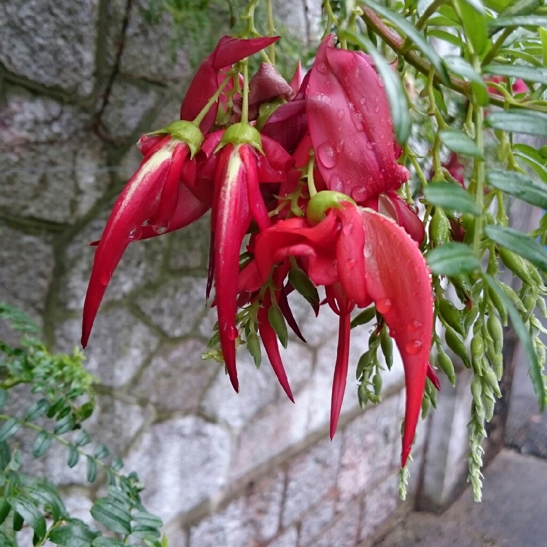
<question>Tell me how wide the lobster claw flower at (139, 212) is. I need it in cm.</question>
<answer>2.1 centimeters</answer>
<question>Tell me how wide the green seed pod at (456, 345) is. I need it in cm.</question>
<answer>0.5 centimeters</answer>
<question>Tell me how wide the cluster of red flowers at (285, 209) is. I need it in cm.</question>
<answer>11.3 centimeters</answer>
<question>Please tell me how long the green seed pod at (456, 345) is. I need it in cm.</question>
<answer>1.6 centimeters</answer>
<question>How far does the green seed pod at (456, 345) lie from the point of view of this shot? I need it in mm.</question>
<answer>262 millimeters</answer>
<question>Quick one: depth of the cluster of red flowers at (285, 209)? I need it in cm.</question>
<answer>24.8 centimeters</answer>
